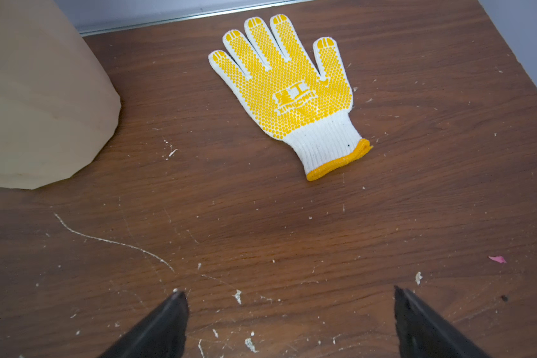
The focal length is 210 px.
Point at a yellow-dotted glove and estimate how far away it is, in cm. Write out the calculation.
Position in the image: (296, 99)
Opposite edges: (257, 123), (340, 58)
Apparent size = √((340 - 257)² + (123 - 58)²) = 105 px
Physical size ≈ 13.3 cm
Distance from the camera = focal length · physical size / apparent size = 210 · 13.3 / 105 = 26.6 cm
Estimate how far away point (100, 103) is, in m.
0.217
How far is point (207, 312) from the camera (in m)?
0.189
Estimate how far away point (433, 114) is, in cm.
25.0
